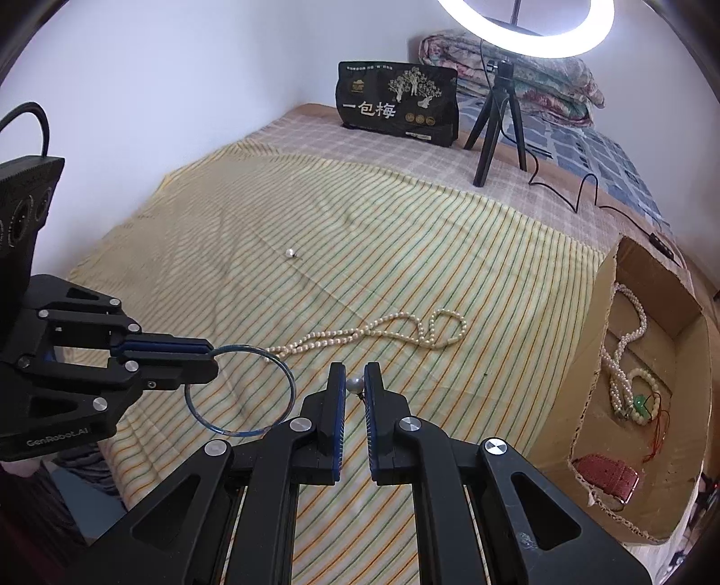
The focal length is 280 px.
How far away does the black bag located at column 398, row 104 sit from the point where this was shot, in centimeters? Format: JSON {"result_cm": 39.6}
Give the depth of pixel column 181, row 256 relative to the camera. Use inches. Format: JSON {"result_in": 10.9}
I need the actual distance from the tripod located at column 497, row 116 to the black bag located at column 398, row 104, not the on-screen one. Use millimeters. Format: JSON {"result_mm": 187}
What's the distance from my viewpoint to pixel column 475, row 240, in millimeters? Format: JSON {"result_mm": 261}
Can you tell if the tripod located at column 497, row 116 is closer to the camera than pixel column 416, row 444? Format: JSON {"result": false}
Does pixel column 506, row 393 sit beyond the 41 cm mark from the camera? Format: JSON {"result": false}
